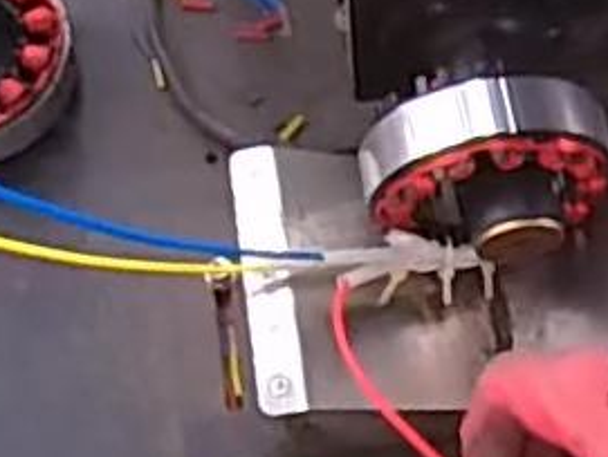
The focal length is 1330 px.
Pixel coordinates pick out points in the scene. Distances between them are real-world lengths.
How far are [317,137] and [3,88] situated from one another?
4.92 inches

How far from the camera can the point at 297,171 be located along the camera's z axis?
1.599 feet

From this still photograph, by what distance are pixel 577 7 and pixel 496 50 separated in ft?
0.113

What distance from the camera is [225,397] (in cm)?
50.5

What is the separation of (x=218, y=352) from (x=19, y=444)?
7.9 cm

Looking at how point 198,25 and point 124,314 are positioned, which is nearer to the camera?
point 124,314

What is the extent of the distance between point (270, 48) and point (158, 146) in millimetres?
66

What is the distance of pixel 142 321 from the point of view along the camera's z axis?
1.733 ft

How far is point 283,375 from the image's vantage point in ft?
1.476

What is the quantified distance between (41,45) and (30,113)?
27 mm

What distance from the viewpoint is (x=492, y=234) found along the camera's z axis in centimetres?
43.7

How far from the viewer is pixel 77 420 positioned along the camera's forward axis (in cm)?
51.2

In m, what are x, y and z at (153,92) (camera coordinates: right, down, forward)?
(-0.063, -0.058, 0.573)

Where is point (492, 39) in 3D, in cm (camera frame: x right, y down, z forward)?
(6.8, -6.9, 47.4)

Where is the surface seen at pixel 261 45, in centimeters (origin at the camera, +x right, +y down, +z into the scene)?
(-1.8, -7.9, 57.9)

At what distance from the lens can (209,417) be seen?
19.83 inches

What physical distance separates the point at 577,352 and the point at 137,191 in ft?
0.729

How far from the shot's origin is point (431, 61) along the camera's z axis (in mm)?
476

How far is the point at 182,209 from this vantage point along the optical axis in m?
0.550
